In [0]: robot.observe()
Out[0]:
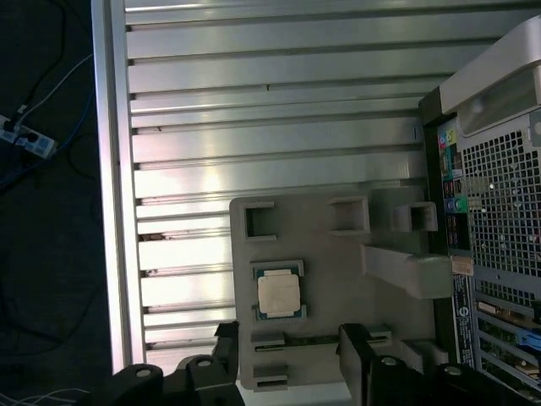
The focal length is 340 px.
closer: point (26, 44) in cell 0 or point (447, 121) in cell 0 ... point (447, 121) in cell 0
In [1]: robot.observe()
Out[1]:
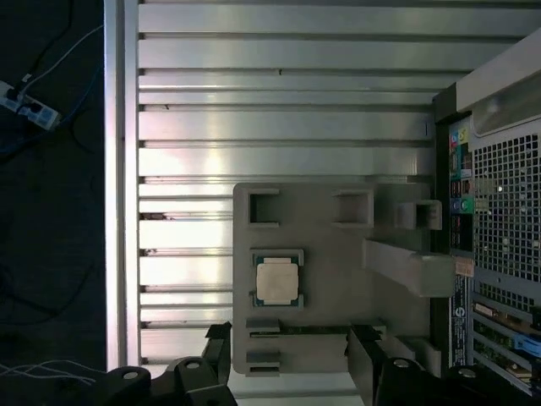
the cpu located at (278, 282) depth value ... 34.7 cm
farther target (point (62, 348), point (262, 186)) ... point (62, 348)
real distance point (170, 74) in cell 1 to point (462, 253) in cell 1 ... 36.0 cm
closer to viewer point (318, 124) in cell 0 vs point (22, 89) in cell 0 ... point (318, 124) in cell 0
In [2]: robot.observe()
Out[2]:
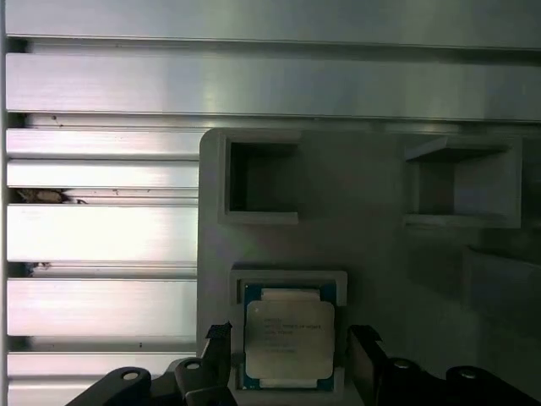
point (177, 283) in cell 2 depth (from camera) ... 17.9 cm
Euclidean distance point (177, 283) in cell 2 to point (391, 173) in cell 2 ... 12.8 cm
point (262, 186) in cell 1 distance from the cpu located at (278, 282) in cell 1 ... 10.2 cm
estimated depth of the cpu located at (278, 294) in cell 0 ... 34.8 cm
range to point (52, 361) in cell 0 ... 114.9 cm
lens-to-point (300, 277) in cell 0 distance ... 36.4 cm
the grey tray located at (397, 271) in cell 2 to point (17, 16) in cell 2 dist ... 24.1 cm
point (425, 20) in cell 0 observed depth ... 38.3 cm
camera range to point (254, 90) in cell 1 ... 36.8 cm
